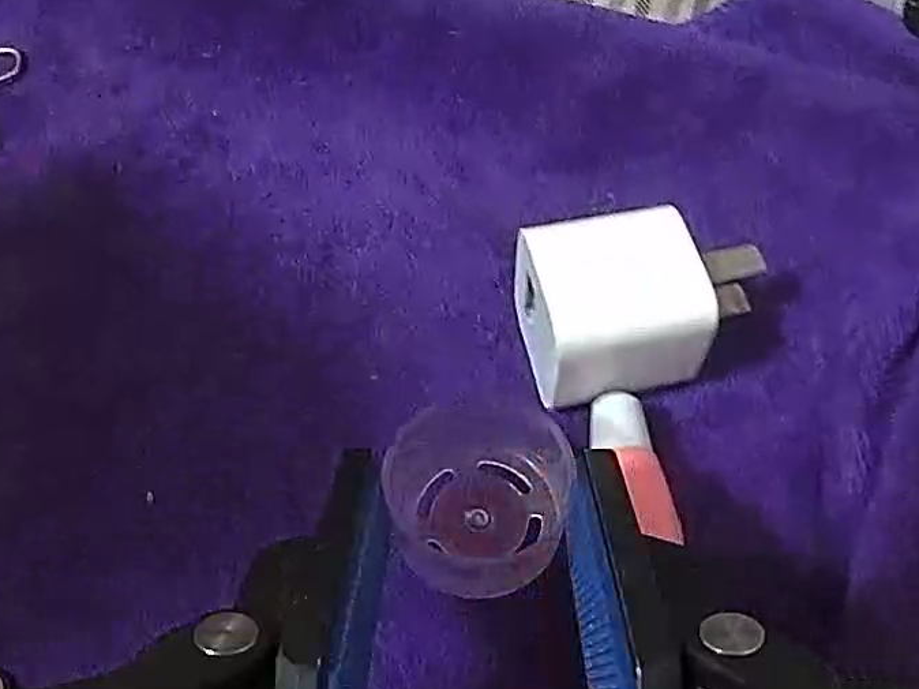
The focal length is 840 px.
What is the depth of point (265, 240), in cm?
17.5
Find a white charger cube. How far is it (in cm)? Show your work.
Location: (615, 302)
Opposite edges: (603, 215), (634, 391)
Apparent size = √((634 − 603)² + (391 − 215)²) = 179 px
Real size ≈ 3.1 cm
Distance = focal length × real size / apparent size = 840 × 3.1 / 179 = 14.5 cm
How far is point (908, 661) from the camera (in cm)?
9.9
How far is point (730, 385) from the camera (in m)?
0.152
